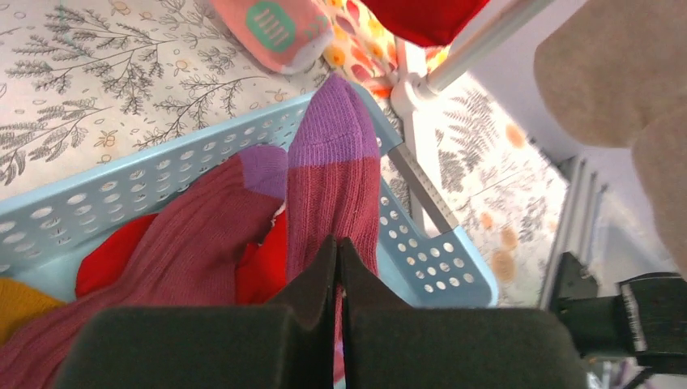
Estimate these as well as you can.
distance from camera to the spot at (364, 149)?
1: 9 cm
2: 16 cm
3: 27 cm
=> 2
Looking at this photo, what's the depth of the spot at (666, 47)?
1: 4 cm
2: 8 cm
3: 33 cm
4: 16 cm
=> 4
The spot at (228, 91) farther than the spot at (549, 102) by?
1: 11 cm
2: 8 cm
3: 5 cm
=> 1
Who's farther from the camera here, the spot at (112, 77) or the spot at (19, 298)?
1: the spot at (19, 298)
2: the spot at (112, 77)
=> 2
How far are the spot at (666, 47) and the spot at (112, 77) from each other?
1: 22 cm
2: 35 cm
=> 2
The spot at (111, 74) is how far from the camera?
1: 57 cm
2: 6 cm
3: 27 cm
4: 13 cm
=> 3
